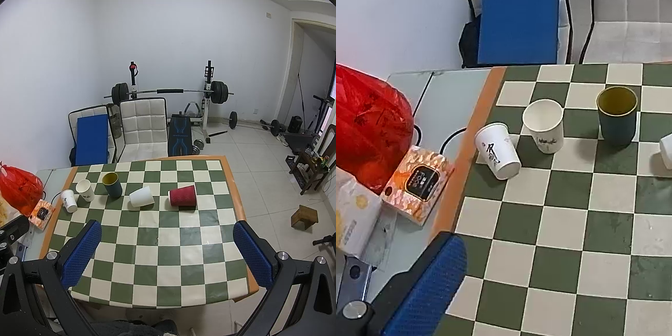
Looking through the camera, the dark green cup at (618, 116) is about 57 cm away.
Between the small white cup at (498, 151) and the checkered table at (666, 258), the one more in the foreground is the checkered table.
The red bag at (352, 116) is at a depth of 68 cm.
Between pixel (501, 257) and pixel (568, 56), the one that lies farther from the camera is pixel (568, 56).
